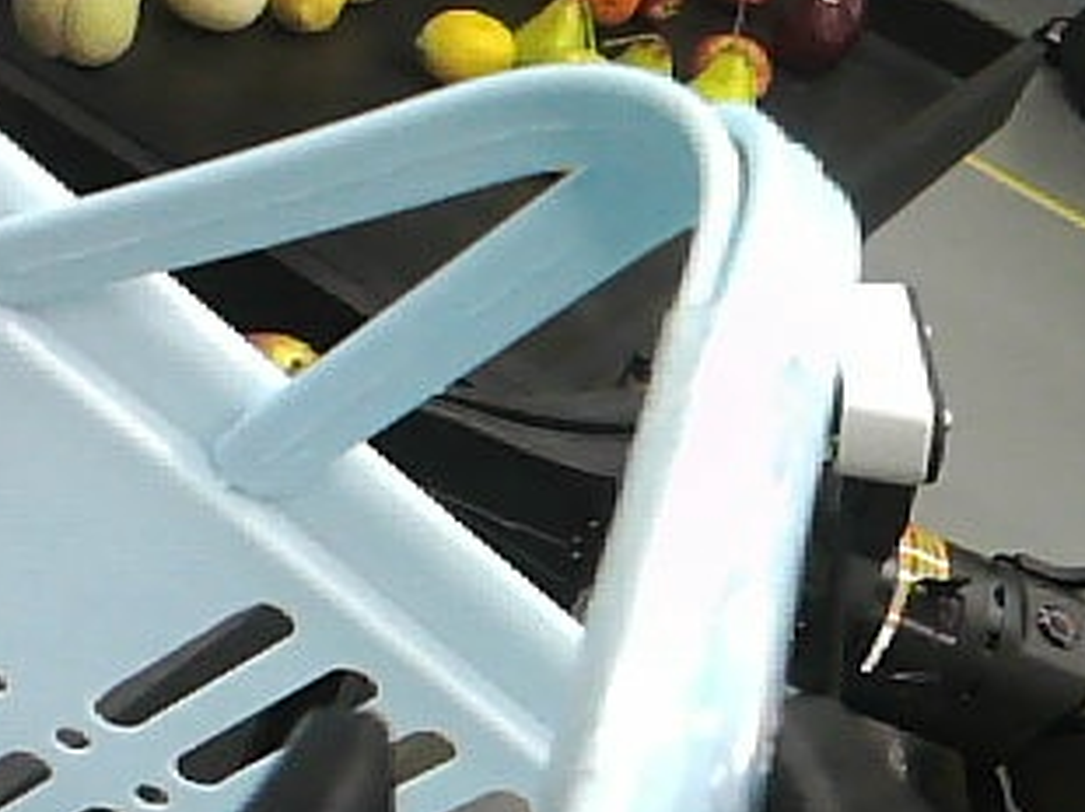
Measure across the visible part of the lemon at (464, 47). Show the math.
Physical size ~ 7.7 cm
Endpoints: (418, 47), (512, 47)
Size in pixels = 512 - 418 = 94 px
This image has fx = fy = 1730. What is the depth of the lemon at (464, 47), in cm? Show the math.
Depth = focal length * physical size / size in pixels = 1730 * 7.7 / 94 = 141.7 cm
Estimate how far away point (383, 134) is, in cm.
18.5
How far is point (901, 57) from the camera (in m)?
1.934
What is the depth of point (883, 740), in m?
0.531
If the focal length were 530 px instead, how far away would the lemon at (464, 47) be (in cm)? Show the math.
Depth = focal length * physical size / size in pixels = 530 * 7.7 / 94 = 43.4 cm
